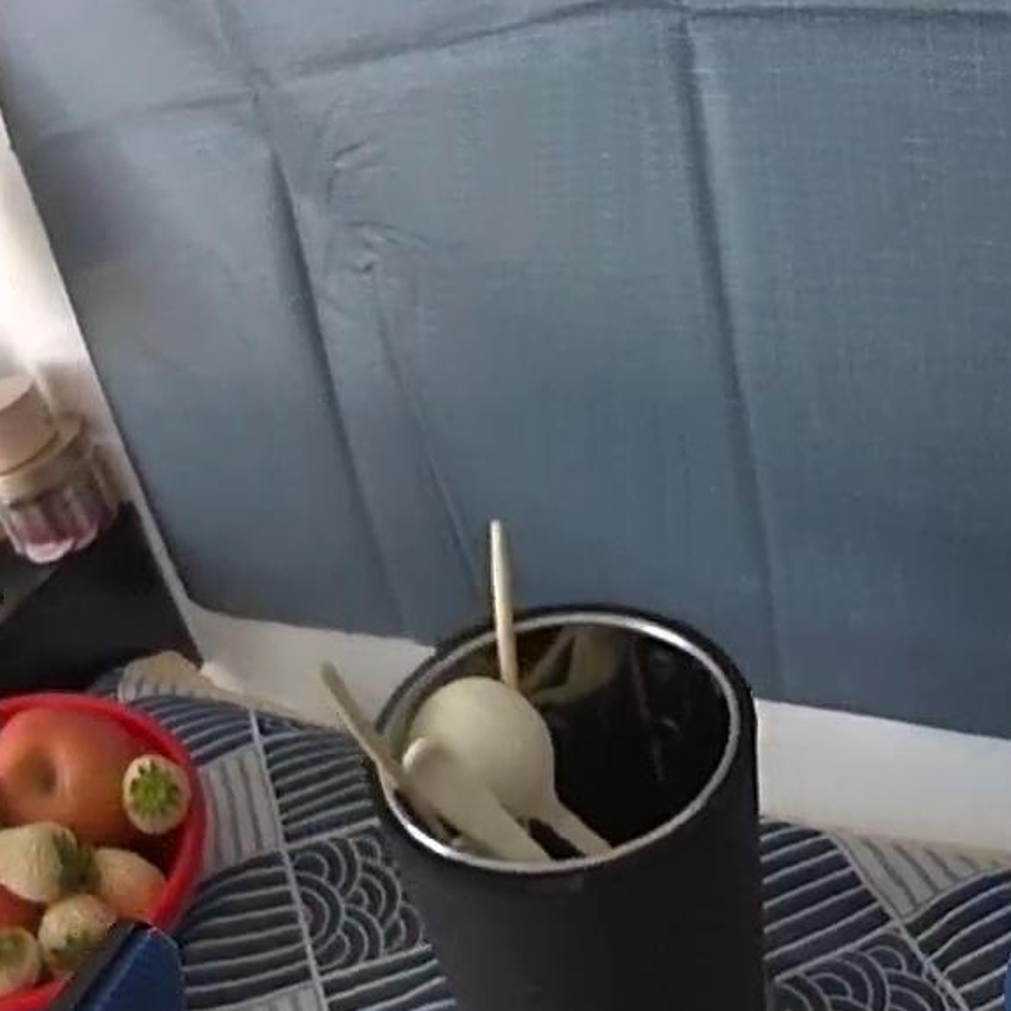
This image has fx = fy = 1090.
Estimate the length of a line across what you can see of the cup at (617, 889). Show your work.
Physical size: about 9.3 cm
Edge pixels: (417, 905), (759, 878)
Size in the image = sqrt((759 - 417)^2 + (905 - 878)^2) = 343 px
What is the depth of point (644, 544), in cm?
47.0
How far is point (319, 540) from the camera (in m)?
0.562
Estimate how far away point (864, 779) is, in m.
0.480
